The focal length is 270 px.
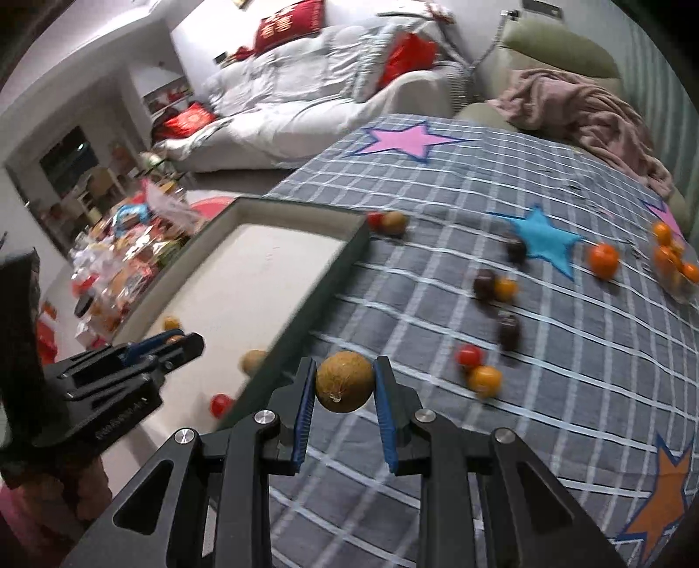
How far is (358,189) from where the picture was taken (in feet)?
1.163

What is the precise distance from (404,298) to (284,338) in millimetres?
107

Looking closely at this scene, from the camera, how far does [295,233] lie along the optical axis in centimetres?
31.5

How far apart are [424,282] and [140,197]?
1073 mm

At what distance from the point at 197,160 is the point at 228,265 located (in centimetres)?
216.0

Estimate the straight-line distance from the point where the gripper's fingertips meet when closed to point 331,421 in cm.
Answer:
7.3

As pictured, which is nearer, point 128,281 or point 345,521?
point 345,521

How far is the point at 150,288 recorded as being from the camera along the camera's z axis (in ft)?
0.892

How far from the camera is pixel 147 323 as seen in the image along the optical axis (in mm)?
274

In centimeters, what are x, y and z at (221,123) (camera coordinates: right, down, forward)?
(-90.2, -130.3, 153.7)

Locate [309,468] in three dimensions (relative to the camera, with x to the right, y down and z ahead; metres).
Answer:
(-0.024, 0.119, 0.160)

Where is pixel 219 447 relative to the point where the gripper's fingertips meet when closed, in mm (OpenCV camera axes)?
(-38, 8, -63)

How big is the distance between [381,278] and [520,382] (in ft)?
0.503

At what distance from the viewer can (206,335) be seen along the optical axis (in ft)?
0.812

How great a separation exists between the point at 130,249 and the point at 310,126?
94.5 cm

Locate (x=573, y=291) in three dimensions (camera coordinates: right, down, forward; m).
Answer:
(0.224, -0.007, 0.190)

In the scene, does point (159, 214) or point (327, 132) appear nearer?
point (159, 214)

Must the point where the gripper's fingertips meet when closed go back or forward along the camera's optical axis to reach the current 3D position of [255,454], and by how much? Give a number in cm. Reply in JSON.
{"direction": "back", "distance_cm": 7.0}

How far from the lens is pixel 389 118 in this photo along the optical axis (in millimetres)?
537

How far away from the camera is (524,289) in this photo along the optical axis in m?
0.207

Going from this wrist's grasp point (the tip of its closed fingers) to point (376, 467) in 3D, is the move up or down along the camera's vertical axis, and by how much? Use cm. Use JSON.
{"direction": "down", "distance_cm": 7.6}

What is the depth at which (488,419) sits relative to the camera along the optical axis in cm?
15.4

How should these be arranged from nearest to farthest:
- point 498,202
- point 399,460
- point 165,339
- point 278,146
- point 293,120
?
point 399,460, point 165,339, point 498,202, point 293,120, point 278,146

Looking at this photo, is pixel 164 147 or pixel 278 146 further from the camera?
pixel 164 147

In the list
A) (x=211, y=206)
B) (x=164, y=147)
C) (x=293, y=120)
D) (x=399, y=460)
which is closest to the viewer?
(x=399, y=460)

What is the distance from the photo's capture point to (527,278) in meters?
0.212

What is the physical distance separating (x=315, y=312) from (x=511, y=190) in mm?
308
